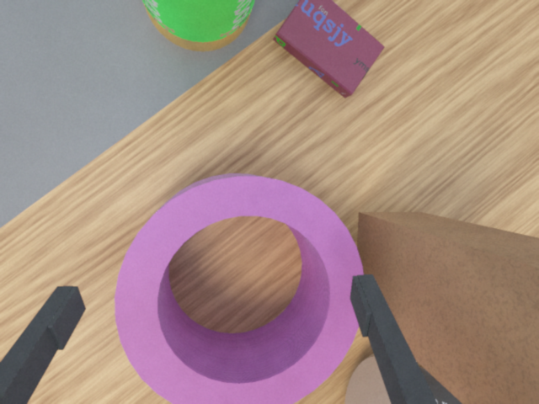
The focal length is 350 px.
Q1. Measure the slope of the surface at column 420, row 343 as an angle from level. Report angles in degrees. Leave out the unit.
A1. 90

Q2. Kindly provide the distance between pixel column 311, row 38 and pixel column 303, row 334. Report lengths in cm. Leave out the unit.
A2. 15.1

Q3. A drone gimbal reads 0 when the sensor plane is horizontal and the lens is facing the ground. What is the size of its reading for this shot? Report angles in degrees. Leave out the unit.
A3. 12

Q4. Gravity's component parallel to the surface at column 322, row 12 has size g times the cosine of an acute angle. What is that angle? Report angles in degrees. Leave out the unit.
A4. 90

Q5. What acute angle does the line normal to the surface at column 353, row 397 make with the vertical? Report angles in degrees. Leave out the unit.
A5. 90

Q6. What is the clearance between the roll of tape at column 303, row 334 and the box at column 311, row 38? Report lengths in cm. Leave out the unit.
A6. 6.1

